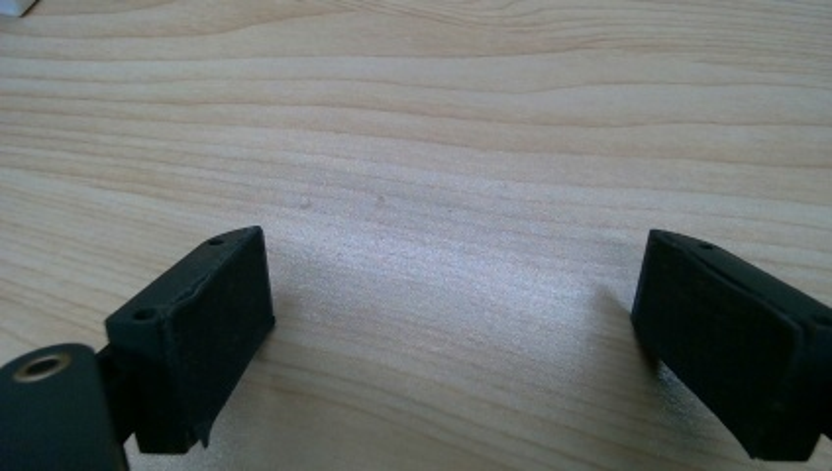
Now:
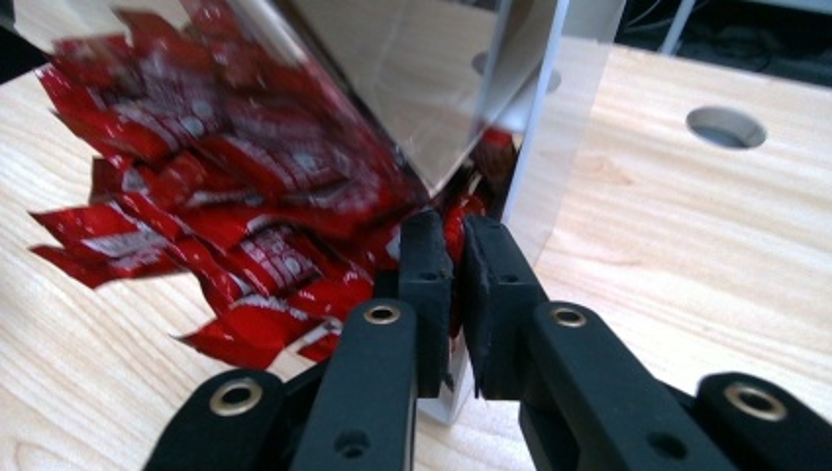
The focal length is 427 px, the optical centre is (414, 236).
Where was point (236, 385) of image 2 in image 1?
on the gripper
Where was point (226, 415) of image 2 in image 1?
on the gripper
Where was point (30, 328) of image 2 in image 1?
out of view
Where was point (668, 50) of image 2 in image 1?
out of view
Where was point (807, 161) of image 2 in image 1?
out of view
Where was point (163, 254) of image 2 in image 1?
out of view
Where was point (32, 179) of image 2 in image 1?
out of view
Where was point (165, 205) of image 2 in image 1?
out of view
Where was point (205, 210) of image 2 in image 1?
out of view
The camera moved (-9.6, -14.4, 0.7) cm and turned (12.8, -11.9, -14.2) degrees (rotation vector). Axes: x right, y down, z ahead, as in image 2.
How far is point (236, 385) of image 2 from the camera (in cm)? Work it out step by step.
Match in image 1: it moves with the camera, so can't triangulate
Depth by eye ≈ 6.1 cm
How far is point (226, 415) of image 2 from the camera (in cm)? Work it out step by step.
Match in image 1: it moves with the camera, so can't triangulate
Depth by eye ≈ 5.5 cm
